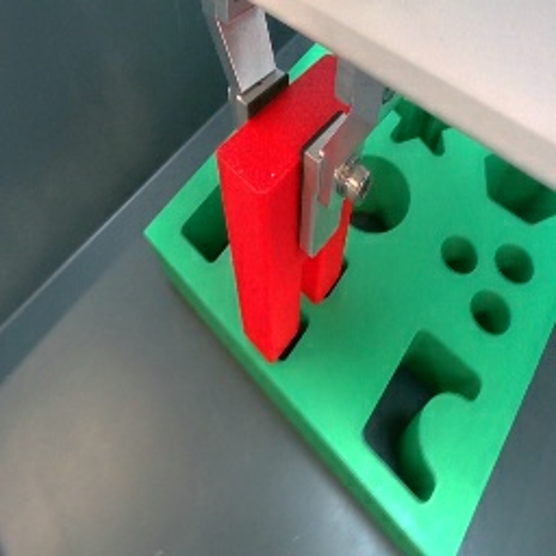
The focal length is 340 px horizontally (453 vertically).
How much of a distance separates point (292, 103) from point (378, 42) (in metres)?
0.059

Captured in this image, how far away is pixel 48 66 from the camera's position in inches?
9.42

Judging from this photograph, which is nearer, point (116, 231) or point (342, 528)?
point (342, 528)

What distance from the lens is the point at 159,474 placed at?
0.735 feet

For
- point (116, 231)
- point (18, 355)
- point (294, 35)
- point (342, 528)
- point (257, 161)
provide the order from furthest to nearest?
point (294, 35)
point (116, 231)
point (18, 355)
point (342, 528)
point (257, 161)

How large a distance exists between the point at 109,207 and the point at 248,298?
0.210 metres

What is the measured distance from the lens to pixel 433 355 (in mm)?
203

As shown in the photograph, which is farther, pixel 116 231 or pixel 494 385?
pixel 116 231

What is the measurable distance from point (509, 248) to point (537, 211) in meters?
0.064

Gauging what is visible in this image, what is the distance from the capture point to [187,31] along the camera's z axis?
30.3 cm

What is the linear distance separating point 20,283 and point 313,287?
0.811 feet

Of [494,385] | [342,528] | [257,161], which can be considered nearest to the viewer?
[257,161]

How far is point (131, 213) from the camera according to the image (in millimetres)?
311

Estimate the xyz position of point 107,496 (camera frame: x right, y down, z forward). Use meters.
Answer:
(-0.108, 0.108, 0.221)

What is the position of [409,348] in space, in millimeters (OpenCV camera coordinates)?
(82, 32, 200)

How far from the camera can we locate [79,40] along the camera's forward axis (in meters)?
0.247

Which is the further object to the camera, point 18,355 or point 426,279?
point 18,355

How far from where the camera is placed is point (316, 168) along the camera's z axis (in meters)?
0.109

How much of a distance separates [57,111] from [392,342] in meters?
0.268

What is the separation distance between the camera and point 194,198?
246 millimetres

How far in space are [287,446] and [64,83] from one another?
0.836 feet

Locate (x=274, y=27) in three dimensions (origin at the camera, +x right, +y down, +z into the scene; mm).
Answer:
(3, -203, 364)

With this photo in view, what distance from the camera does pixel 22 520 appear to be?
220mm
